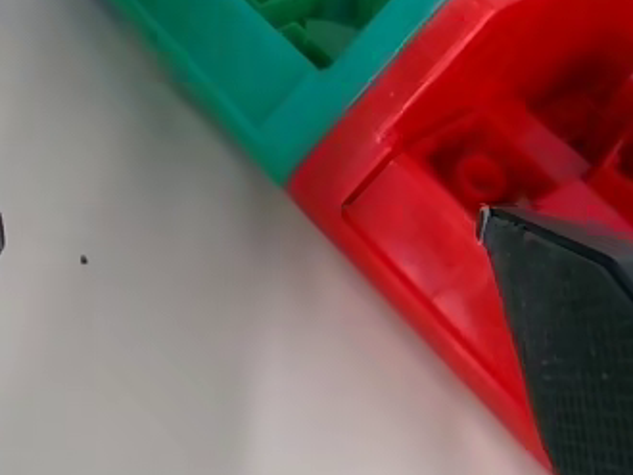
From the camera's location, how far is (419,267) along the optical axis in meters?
0.186

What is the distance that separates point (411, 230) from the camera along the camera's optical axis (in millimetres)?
186

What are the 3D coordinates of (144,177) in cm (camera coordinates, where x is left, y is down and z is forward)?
(5.0, -1.8, 21.7)

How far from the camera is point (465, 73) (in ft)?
0.615

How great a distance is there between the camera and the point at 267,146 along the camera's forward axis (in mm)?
193

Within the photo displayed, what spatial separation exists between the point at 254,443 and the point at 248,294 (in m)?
0.040

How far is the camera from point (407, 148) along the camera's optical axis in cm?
18.9

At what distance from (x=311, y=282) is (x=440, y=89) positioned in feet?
0.209

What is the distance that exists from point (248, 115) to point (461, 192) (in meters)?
0.057

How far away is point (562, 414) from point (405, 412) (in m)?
0.114

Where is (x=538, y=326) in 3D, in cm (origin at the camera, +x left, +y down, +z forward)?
(-2.6, 1.0, 9.4)

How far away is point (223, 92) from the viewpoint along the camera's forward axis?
0.197 m

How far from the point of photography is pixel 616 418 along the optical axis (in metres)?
0.078

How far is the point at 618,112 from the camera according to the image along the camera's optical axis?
0.231 m

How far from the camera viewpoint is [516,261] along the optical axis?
10.0cm

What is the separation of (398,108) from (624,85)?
0.088 m

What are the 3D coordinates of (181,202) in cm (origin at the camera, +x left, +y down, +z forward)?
(3.9, -1.0, 21.5)

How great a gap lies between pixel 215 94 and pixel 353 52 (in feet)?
0.126
